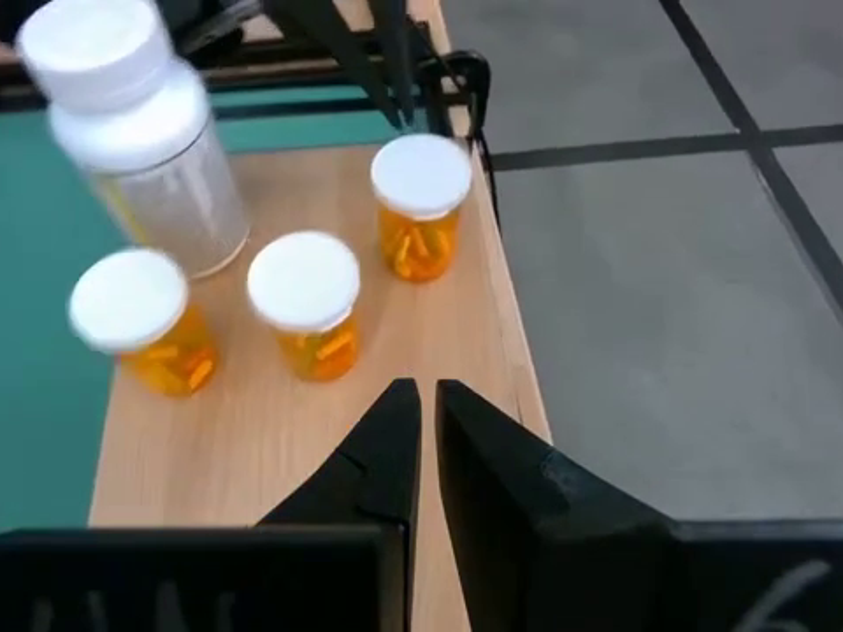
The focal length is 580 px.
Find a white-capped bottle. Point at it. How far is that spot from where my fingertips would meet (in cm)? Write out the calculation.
Where the fingertips would meet: pixel (441, 410), depth ~ 10.9 cm
White-capped bottle: pixel (132, 125), depth ~ 23.0 cm
Ahead = object depth - fingertip depth = 23.0 - 10.9 = 12.1 cm
Right of the fingertips ~ -11.3 cm
Down from the fingertips ~ -9.4 cm
Total distance = sqrt(ahead**2 + right**2 + down**2) = sqrt(12.1**2 + (-11.3)**2 + (-9.4)**2) = 19.0 cm
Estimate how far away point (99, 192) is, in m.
0.254
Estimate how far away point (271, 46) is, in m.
0.631
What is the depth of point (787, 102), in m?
1.821
